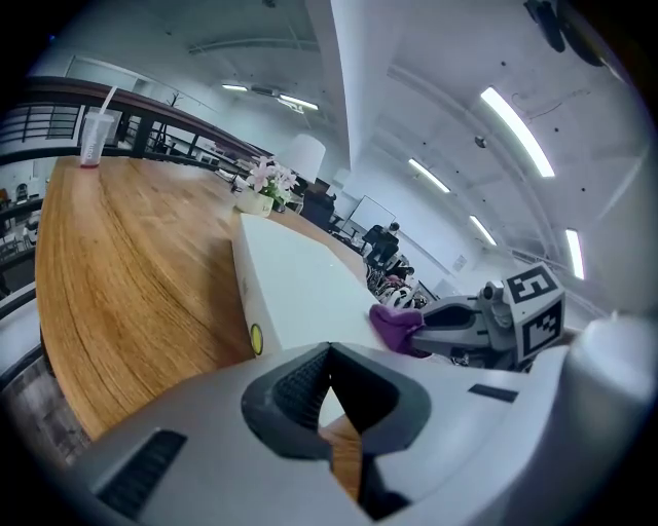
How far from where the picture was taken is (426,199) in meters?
3.943

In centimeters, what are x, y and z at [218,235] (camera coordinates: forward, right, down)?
(28.1, -22.7, -5.9)

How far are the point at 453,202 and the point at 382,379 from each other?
5.592 m

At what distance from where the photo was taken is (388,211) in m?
4.202

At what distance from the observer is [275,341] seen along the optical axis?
0.386ft

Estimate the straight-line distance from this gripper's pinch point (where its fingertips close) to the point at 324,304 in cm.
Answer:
7.1

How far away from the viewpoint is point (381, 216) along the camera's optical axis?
425.7cm

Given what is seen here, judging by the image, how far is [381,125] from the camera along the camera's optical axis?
291.4cm

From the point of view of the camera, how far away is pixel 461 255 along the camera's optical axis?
4.039 metres

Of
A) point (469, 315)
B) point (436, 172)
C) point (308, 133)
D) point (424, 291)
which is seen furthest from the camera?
point (308, 133)

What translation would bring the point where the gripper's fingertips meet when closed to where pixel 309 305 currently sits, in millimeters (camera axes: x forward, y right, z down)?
(50, -27, -10)

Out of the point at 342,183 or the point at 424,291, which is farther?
the point at 342,183

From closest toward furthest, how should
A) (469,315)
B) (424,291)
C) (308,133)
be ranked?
(469,315) < (424,291) < (308,133)

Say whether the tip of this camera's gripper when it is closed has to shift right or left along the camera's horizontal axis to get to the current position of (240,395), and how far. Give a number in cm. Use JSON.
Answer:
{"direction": "left", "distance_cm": 4.4}

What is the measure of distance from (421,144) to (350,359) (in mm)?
4455

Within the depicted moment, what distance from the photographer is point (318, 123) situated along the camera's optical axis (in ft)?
11.989

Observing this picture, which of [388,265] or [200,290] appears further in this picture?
[388,265]

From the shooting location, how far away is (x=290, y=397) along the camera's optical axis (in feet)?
0.207

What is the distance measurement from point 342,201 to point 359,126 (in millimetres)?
2165

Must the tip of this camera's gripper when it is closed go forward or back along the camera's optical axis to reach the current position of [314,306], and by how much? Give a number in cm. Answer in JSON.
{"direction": "forward", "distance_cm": 5.4}

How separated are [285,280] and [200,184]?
59.5 centimetres

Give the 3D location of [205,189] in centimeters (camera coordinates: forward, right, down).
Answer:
(42.8, -42.9, -26.2)

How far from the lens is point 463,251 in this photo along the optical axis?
400.2cm

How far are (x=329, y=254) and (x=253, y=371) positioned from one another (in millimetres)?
336

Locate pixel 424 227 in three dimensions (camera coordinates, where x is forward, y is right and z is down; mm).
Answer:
(4120, 2844, -1096)

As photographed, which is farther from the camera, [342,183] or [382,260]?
[342,183]

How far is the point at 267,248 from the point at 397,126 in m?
4.317
